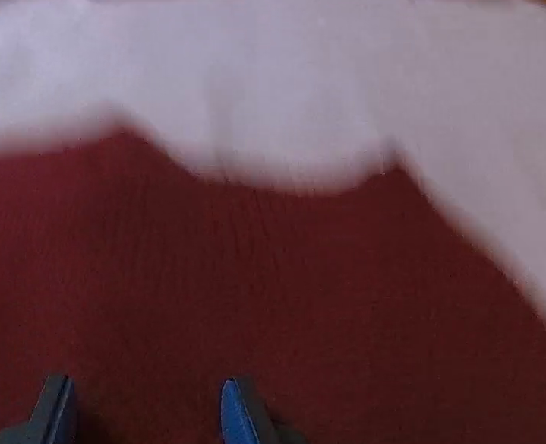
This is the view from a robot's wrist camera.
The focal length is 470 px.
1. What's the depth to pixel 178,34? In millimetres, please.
412 mm
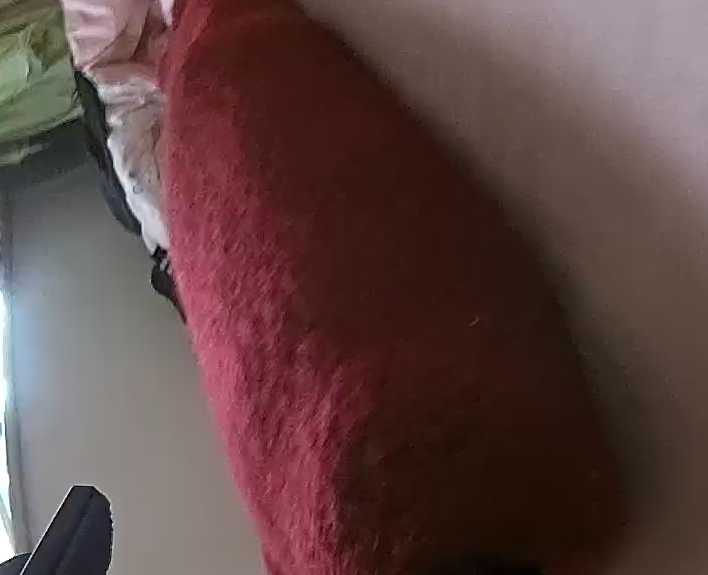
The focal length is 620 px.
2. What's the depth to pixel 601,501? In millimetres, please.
102 mm
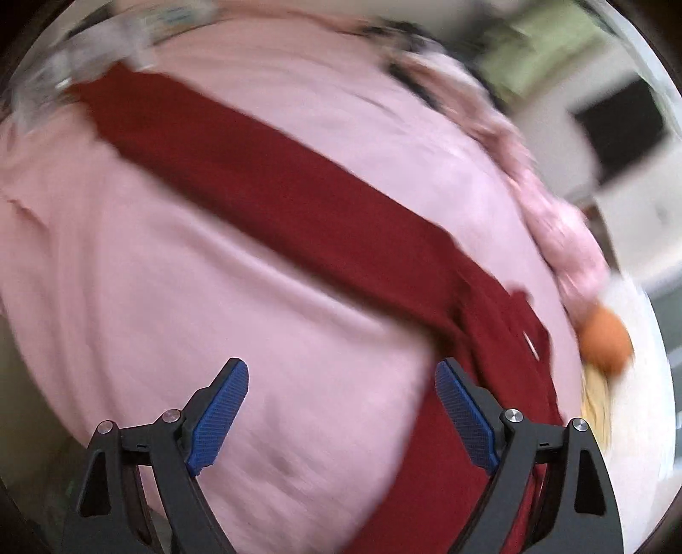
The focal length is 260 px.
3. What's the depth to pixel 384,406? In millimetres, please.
177 mm
